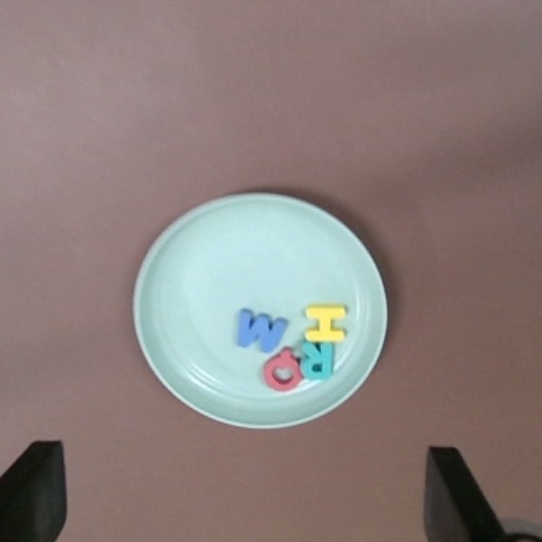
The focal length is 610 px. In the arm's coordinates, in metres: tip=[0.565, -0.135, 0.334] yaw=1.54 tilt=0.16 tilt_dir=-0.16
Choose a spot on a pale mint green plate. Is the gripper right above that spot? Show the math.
Pale mint green plate: at (272, 255)
Going straight down, the gripper lands at: (281, 222)
Offset right in the image ≈ -0.008 m
Offset up in the image ≈ -0.028 m
Image right, in the arm's axes = (cos(yaw), sin(yaw)) = (cos(1.54), sin(1.54)) = (0.031, 1.000)
Image up, in the arm's axes = (-sin(yaw), cos(yaw)) = (-1.000, 0.031)
Move = offset right · image right + offset up · image up = -0.008 · (0.031, 1.000) + (-0.028) · (-1.000, 0.031) = (0.028, -0.009) m
Goal = tip + move = (0.565, -0.135) + (0.028, -0.009) = (0.593, -0.144) m
Distance to move = √(0.028² + (-0.009)²) = 0.029 m
Lined up (within 0.02 m)? 0.029 ≥ 0.02, so no
